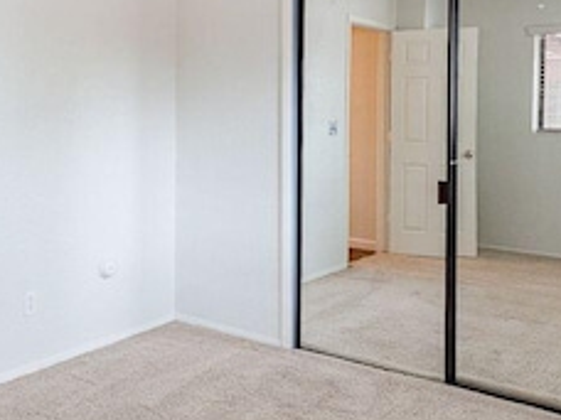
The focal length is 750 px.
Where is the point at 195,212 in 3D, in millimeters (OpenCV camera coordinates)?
(-514, 6, 4466)

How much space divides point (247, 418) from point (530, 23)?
2129 millimetres

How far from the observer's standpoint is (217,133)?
170 inches

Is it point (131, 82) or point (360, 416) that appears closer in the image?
point (360, 416)

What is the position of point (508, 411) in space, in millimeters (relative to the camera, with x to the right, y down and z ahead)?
(940, 832, 3498)

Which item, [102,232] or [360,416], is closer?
[360,416]

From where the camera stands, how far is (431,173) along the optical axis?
382 cm

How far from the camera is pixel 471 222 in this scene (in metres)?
3.75

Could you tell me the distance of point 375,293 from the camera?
4.23 m

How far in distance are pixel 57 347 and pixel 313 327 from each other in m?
1.36

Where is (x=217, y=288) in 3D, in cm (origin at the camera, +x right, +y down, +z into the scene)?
(-38, 44, 443)

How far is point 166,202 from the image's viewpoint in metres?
4.47

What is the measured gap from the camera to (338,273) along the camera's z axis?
13.9ft

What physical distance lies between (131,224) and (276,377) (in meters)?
1.17

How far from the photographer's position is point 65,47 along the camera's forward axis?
368cm

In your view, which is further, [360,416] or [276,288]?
[276,288]

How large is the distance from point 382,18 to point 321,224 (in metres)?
1.16

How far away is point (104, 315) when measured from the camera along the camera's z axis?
412cm

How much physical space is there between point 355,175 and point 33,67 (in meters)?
1.77

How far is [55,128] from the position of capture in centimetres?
370

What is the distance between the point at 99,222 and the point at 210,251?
28.2 inches
